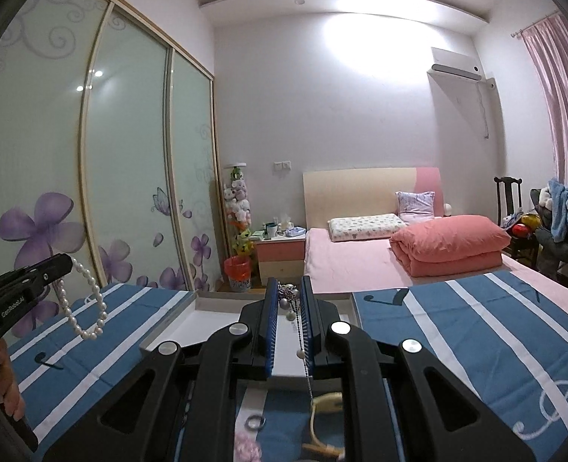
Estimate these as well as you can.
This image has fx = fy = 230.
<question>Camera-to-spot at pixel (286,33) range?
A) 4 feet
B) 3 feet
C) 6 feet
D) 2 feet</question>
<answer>C) 6 feet</answer>
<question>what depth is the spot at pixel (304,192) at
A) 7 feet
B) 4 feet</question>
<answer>A) 7 feet</answer>
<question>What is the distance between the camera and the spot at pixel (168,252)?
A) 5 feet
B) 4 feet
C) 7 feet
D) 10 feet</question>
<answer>A) 5 feet</answer>
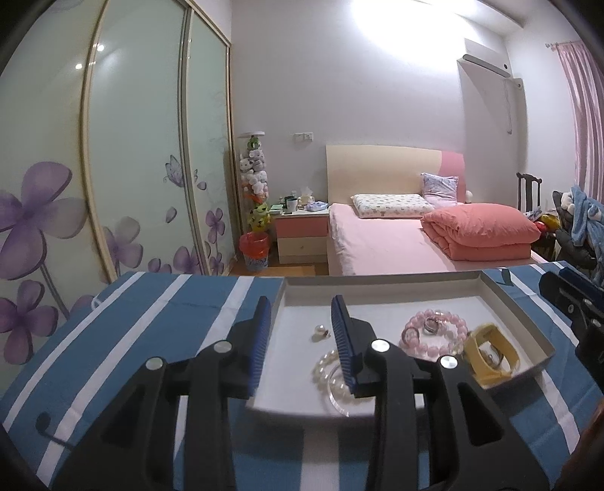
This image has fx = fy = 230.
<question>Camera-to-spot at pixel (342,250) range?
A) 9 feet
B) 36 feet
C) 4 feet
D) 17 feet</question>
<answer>C) 4 feet</answer>
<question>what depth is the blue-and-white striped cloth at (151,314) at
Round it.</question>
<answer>1 foot.</answer>
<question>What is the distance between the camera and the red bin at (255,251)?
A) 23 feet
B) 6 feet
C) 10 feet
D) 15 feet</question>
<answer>B) 6 feet</answer>
